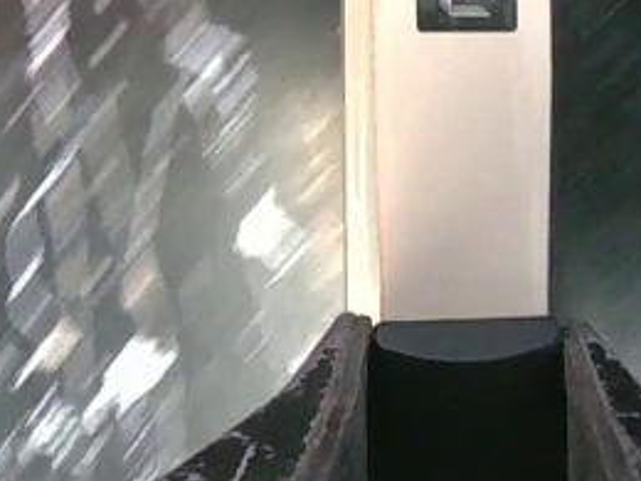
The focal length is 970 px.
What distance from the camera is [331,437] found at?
9.8cm

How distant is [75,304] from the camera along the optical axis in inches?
8.47

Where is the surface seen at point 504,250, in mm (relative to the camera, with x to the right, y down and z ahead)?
(25, 1, 127)

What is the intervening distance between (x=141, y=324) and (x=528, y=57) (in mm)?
115

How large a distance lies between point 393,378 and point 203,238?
0.275 ft

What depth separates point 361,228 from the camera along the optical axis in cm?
13.7

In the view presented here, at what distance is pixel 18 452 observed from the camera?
0.767 ft

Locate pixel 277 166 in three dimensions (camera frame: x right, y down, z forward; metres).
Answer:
(-0.008, -0.014, 0.189)

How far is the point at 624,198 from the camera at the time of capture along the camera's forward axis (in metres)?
0.169

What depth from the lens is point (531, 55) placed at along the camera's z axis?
125 mm

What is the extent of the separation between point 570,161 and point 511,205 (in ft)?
0.159

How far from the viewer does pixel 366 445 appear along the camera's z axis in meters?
0.102

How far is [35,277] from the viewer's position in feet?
0.709

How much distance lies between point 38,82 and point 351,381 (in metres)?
0.113

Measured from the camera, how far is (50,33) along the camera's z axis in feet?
0.643

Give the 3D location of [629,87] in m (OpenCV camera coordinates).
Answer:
(0.054, -0.027, 0.162)

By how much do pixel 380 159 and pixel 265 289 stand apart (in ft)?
0.253
